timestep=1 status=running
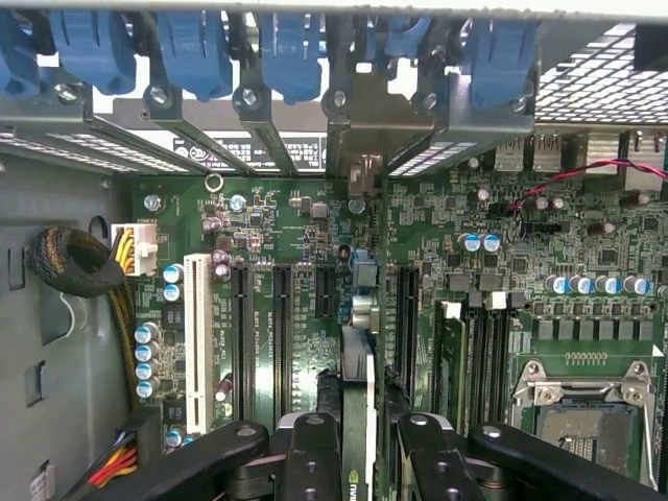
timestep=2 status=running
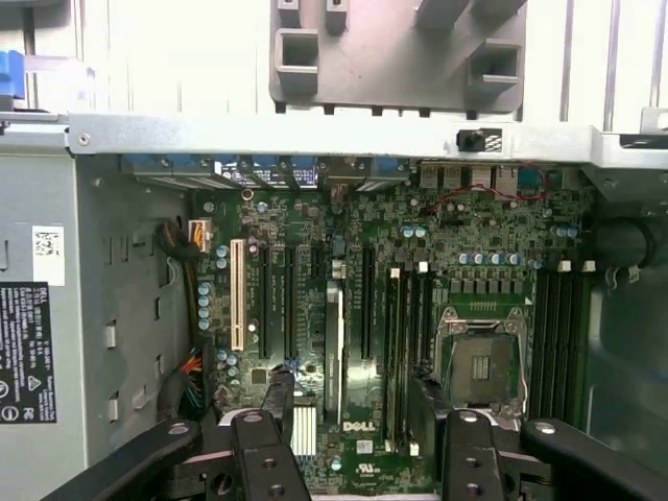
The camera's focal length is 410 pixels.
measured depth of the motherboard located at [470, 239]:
331mm
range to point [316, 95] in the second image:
332mm
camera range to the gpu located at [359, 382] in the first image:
135mm
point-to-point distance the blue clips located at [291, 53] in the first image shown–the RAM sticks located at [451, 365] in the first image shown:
155mm
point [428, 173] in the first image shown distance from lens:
191mm
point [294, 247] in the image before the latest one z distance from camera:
204mm
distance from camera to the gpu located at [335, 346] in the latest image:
264mm
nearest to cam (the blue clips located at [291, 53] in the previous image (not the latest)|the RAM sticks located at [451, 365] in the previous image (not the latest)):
the blue clips
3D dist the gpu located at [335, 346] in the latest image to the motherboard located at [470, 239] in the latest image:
146mm
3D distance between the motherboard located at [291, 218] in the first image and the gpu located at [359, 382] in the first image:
95mm
